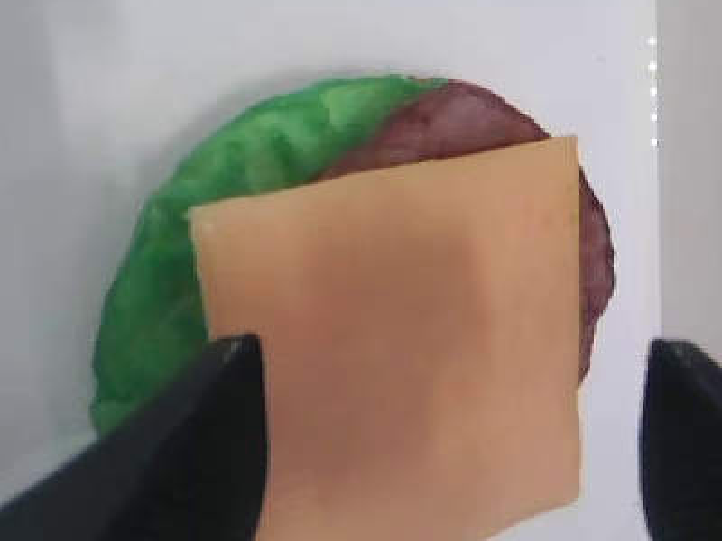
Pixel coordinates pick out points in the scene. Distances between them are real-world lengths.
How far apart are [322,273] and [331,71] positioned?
0.069 meters

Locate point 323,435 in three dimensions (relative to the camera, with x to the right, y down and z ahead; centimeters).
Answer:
(-0.6, 2.9, 16.5)

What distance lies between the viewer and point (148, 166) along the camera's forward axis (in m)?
0.190

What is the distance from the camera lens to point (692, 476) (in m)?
0.100

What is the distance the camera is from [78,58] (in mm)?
179

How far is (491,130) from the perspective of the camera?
17.7 centimetres

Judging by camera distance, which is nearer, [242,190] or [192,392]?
[192,392]

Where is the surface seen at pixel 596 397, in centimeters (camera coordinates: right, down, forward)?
(7.4, 4.0, 28.0)

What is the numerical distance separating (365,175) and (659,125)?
0.150 m

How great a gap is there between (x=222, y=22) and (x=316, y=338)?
76 millimetres

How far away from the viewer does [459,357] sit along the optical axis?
0.177 meters

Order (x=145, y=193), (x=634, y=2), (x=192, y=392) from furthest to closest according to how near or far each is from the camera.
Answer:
(x=634, y=2) → (x=145, y=193) → (x=192, y=392)

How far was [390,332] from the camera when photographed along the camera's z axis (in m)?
0.167

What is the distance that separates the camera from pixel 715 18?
252 millimetres

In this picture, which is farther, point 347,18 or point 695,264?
point 695,264

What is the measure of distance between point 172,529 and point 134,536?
1.0 centimetres

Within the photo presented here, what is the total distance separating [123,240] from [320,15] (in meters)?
0.067

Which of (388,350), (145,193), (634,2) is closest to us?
(388,350)

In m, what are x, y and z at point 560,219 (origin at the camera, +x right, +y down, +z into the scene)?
(0.042, -0.011, 0.182)

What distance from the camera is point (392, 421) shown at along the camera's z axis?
0.172 meters

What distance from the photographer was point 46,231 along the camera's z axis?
183mm

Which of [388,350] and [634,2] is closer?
[388,350]

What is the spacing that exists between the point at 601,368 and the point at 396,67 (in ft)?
0.404
